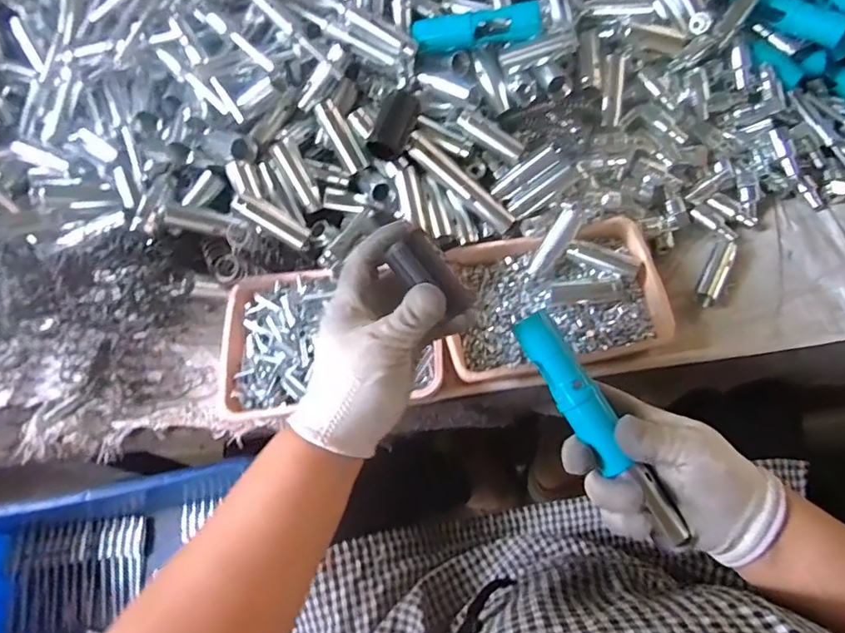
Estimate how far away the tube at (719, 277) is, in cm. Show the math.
Endpoints: (732, 239), (701, 307)
True size: about 7.5 cm
Size in the image = sqrt((732 - 701)^2 + (307 - 239)^2) = 75 px
Focal length: about 540 px
Depth = focal length * true size / size in the image = 540 * 7.5 / 75 = 54.0 cm
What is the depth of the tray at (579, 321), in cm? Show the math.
Endpoints: (447, 340), (668, 296)
True size: about 21.7 cm
Size in the image = sqrt((668 - 447)^2 + (340 - 296)^2) = 225 px
Depth = focal length * true size / size in the image = 540 * 21.7 / 225 = 52.1 cm
